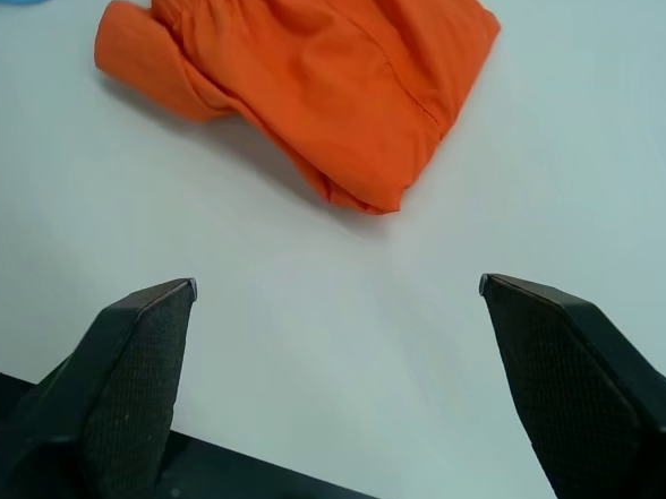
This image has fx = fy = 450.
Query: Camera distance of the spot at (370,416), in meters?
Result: 0.225 m
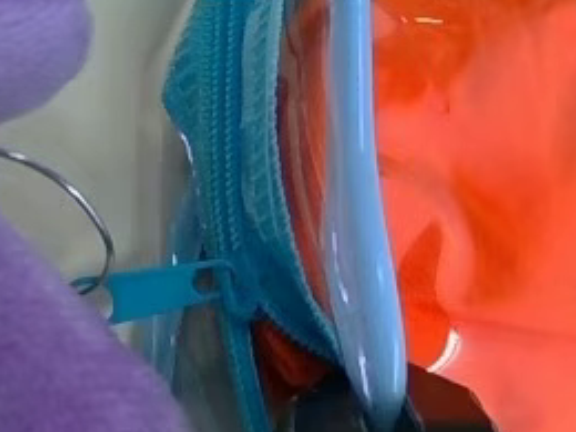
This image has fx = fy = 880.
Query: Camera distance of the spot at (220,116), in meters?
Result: 0.106 m
